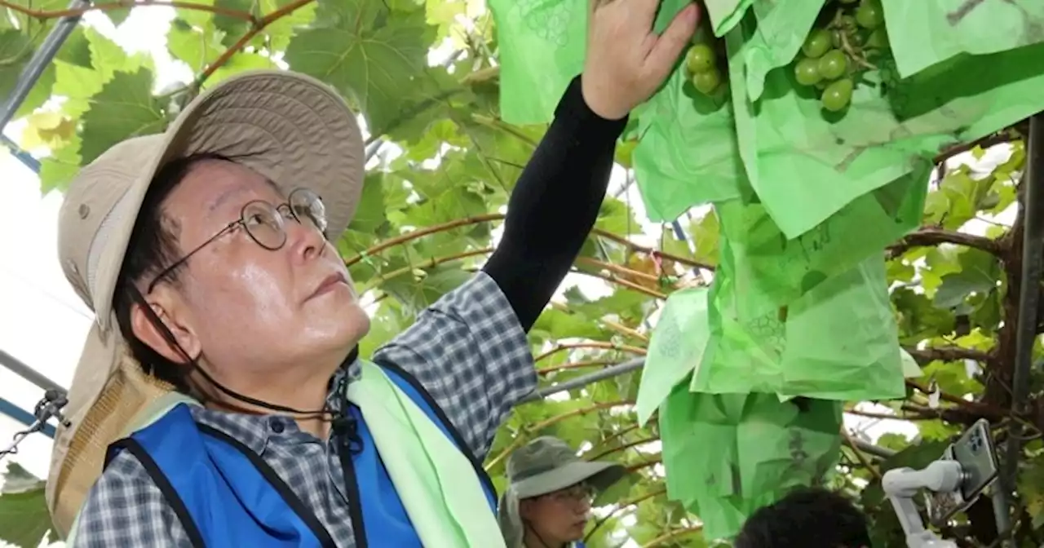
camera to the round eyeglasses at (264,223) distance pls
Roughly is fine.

143 cm

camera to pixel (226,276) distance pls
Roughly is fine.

140 cm

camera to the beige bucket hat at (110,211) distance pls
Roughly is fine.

143 cm

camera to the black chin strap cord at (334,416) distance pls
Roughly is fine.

143 cm

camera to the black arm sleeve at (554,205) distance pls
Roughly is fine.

141 cm

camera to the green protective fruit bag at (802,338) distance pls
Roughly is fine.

140 cm

